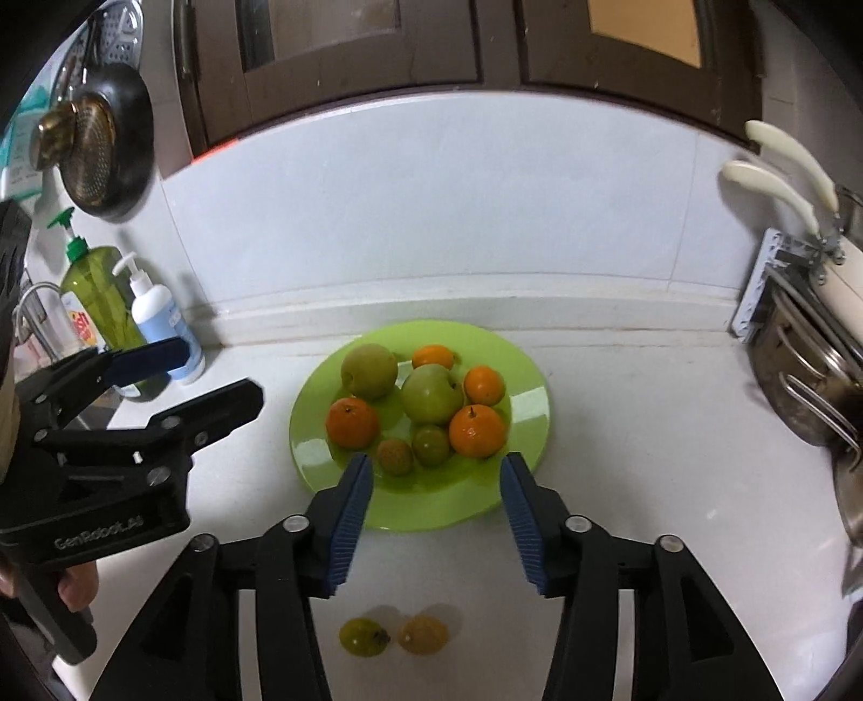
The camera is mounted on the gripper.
If the photo were cut vertically halfway between the small brown fruit @ (x=394, y=456) and the white pump bottle @ (x=162, y=318), would the small brown fruit @ (x=394, y=456) be on the right or left piece?
Answer:
right
Of the small brown fruit @ (x=394, y=456) or the white pump bottle @ (x=162, y=318), which would a left-moving sweep hit last?
Answer:
the white pump bottle
If the image is read out row by row starting from the top, is the small green fruit @ (x=430, y=444) reached before the white pump bottle @ (x=162, y=318)?
Answer:
no
